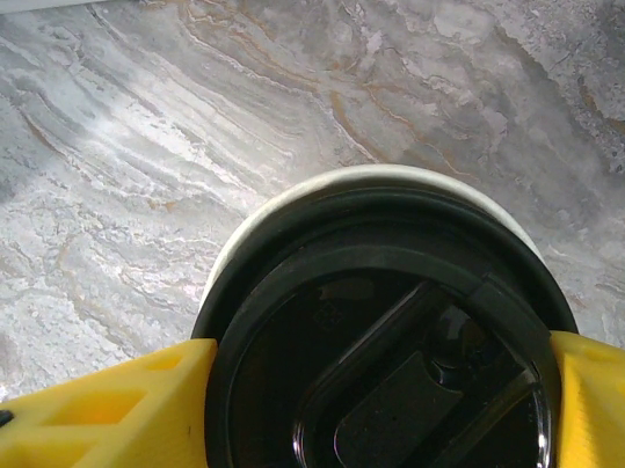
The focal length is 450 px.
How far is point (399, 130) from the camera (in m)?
0.194
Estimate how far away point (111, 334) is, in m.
0.205
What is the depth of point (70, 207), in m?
0.200
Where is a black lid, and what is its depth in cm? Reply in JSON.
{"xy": [383, 317], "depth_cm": 8.4}
